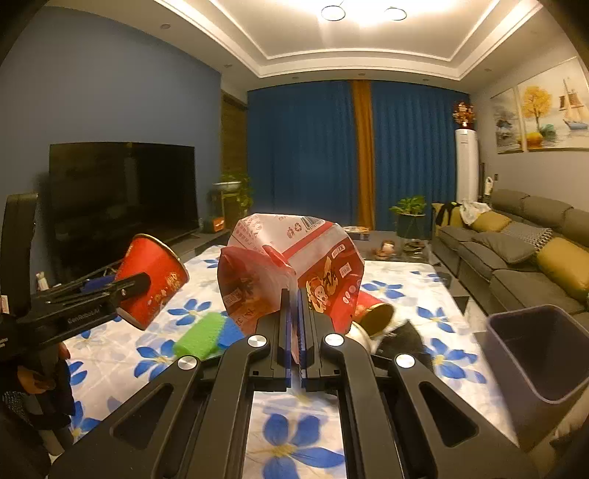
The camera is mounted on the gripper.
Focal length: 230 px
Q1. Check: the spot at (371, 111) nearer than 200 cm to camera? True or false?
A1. false

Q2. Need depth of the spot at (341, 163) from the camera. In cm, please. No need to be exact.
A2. Roughly 309 cm.

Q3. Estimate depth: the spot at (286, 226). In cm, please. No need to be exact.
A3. Roughly 16 cm from the viewpoint.

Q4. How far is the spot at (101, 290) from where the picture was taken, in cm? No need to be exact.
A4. About 13 cm from the camera.

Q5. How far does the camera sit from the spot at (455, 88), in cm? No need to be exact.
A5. 216 cm or so.

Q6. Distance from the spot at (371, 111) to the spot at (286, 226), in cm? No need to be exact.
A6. 337 cm

